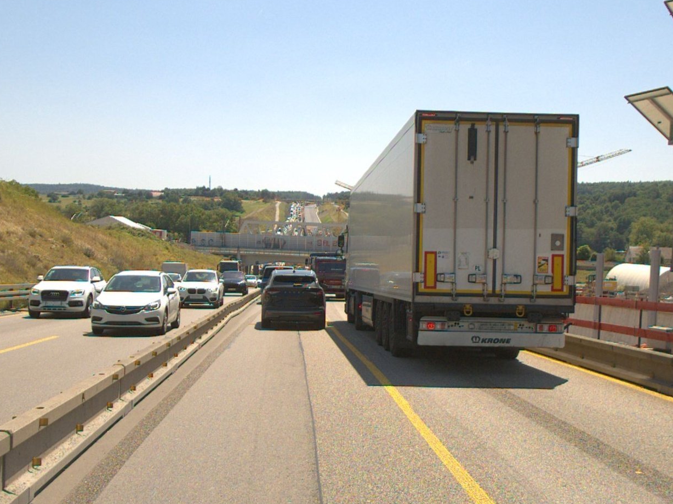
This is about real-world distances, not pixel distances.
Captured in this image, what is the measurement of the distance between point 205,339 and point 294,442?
10.8 m

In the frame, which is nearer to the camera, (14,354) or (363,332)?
(14,354)

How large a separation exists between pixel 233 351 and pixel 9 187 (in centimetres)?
6459

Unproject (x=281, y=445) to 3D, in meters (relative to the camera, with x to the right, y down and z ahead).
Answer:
(-0.49, 1.66, 7.92)

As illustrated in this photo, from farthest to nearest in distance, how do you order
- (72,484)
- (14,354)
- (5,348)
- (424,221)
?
(5,348) > (14,354) > (424,221) > (72,484)

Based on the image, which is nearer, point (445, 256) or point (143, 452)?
point (143, 452)

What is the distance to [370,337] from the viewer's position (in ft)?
70.1

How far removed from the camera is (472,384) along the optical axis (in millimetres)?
12586

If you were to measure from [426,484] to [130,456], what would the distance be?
245 centimetres

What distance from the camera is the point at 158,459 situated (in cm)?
715

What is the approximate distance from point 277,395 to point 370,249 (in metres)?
10.3

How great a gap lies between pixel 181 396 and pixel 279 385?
165 centimetres

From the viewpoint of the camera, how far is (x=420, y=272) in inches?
529

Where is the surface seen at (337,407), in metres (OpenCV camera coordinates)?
(0.01, 1.70, 10.09)

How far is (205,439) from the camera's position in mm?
7990

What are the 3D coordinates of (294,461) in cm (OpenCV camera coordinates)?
(-34, 162, 713)

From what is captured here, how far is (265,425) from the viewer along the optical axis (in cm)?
878

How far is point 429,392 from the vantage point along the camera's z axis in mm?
11504

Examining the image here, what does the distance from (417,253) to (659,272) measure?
16919 mm

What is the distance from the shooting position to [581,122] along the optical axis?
13798 mm

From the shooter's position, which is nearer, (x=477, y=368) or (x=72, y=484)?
(x=72, y=484)

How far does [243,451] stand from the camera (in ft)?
24.6

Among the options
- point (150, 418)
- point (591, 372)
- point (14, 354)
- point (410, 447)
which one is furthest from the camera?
point (14, 354)
